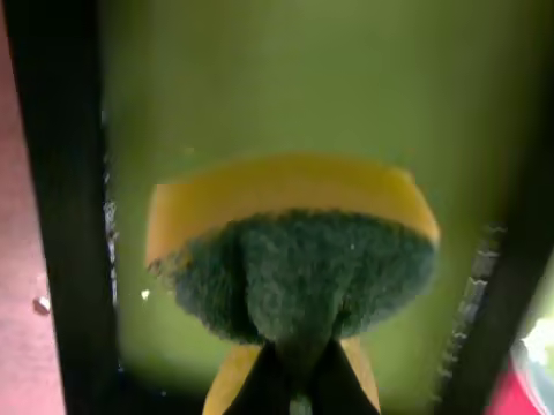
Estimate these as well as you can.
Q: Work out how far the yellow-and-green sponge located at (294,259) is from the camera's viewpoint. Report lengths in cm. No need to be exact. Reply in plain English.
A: From the viewpoint of this photo, the yellow-and-green sponge located at (294,259) is 8cm away.
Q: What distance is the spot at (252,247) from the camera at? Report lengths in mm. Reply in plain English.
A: Looking through the camera, the spot at (252,247) is about 78mm away.
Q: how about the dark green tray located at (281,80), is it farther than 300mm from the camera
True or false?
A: False
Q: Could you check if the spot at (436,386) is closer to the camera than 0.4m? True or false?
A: True
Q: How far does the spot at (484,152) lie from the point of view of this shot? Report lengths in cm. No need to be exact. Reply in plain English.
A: The z-distance from the camera to the spot at (484,152) is 15cm.
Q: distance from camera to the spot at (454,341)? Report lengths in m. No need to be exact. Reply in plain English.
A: The range from the camera to the spot at (454,341) is 0.18m.
